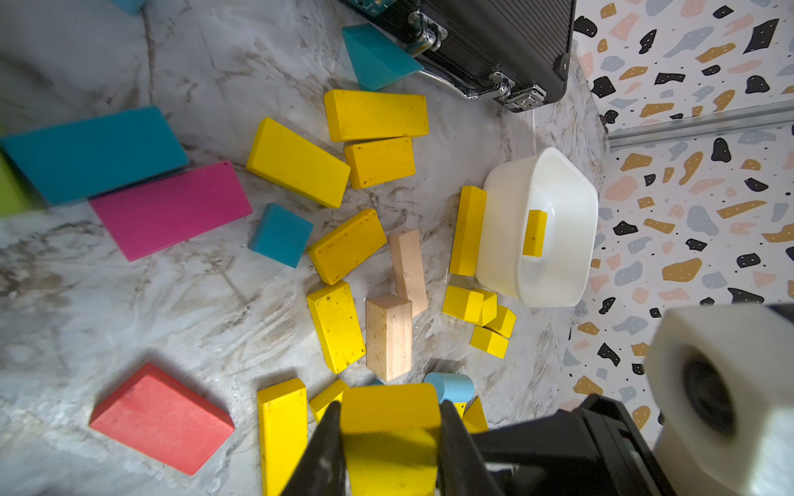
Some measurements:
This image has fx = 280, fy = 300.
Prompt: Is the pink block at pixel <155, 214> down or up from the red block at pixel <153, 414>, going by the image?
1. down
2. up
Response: 2.

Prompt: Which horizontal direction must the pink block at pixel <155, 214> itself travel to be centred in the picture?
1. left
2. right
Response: 2.

